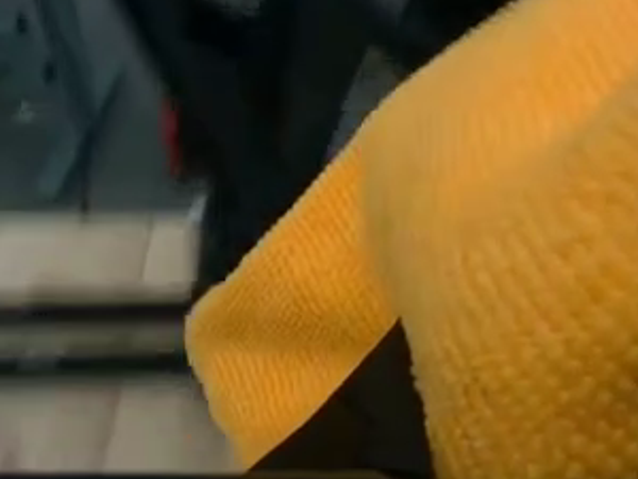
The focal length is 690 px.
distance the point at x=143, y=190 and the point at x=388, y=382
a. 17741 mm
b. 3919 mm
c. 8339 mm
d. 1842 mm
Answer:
d
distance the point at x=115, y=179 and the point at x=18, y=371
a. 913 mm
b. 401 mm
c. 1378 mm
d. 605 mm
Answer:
c
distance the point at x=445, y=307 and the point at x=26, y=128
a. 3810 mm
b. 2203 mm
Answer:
b
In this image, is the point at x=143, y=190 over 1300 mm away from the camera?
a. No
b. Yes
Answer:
b
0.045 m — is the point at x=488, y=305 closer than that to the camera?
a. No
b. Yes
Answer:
a
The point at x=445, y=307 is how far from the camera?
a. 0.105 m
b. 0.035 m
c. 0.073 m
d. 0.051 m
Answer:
c
